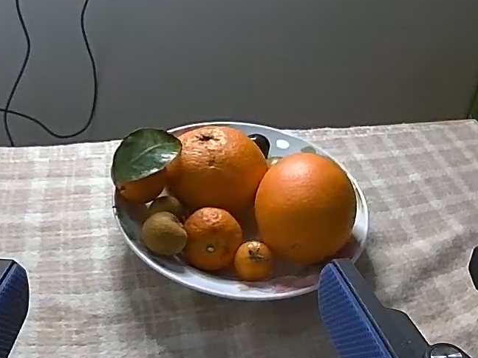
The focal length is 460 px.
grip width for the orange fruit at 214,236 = 3.4 centimeters
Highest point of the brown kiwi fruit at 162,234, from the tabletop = 4.8 centimeters
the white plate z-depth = 26.2 centimeters
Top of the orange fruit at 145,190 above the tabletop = 5.2 centimeters
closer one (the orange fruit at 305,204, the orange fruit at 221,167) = the orange fruit at 305,204
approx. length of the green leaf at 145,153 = 4.7 centimeters
